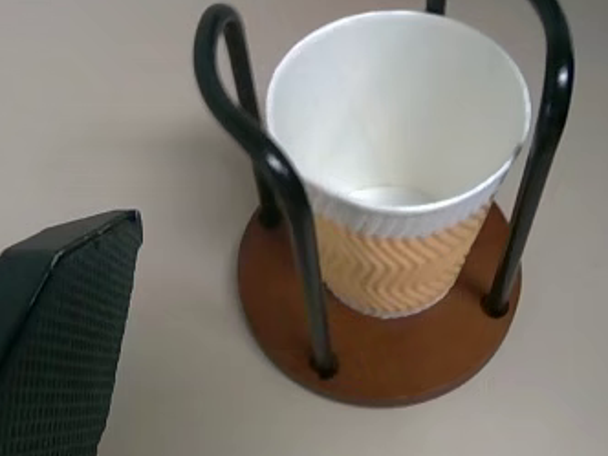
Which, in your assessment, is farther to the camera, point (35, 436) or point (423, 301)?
point (423, 301)

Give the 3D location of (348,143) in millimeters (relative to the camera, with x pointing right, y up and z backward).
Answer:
(16, 30, -256)

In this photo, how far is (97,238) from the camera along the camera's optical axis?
0.290 ft

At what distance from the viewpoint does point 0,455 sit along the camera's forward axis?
0.211 ft

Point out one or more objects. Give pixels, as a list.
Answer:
- wire cup holder [400,365]

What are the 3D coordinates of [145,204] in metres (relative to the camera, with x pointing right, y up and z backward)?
(-0.067, 0.010, -0.304)

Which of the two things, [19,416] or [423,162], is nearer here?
[19,416]

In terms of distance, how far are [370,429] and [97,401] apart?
0.584ft

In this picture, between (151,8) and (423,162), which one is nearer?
(423,162)

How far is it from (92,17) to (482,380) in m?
0.26

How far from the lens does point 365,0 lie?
357mm

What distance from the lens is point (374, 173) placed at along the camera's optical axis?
274 mm

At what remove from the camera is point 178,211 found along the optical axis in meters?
0.30

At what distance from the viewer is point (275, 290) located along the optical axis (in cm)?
27.1

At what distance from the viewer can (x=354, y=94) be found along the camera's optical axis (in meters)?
0.24

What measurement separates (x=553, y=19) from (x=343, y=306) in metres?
0.13

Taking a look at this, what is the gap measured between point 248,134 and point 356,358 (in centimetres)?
11.7

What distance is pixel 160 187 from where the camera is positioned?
30.7cm
